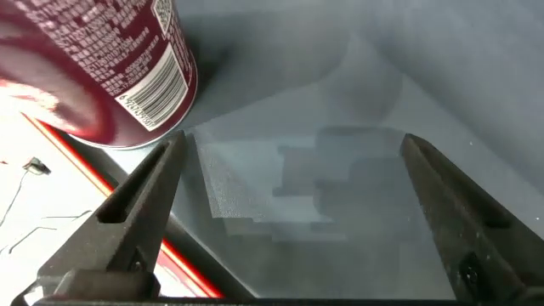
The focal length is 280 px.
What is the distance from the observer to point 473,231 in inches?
2.90

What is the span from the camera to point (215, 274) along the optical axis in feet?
0.392

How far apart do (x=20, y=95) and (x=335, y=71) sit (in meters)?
0.124

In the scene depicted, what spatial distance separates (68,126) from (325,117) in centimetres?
10.4

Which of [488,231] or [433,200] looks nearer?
[488,231]

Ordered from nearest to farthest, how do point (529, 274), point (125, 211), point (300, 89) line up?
point (529, 274) → point (125, 211) → point (300, 89)

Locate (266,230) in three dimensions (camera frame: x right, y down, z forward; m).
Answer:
(-0.002, 0.034, 0.121)

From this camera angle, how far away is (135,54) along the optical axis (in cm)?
7.7

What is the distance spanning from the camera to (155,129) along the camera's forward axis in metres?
0.116

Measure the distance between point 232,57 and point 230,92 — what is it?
1.9 cm

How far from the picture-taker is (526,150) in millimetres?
147

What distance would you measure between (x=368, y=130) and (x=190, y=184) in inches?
3.50

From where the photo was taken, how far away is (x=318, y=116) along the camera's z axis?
0.135 m

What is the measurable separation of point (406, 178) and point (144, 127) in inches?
4.73

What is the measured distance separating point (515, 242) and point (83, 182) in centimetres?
16.1

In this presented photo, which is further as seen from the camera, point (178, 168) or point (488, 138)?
point (488, 138)

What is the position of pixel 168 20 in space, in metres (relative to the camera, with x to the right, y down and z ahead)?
(-0.031, -0.041, 0.085)

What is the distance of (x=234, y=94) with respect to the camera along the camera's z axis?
133 millimetres

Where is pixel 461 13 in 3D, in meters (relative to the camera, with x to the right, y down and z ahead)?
(0.114, -0.084, 0.165)

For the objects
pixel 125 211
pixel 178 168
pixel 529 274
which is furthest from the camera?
pixel 178 168

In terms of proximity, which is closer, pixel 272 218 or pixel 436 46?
pixel 272 218

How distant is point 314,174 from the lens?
12.8 centimetres

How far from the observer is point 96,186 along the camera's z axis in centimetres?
12.7
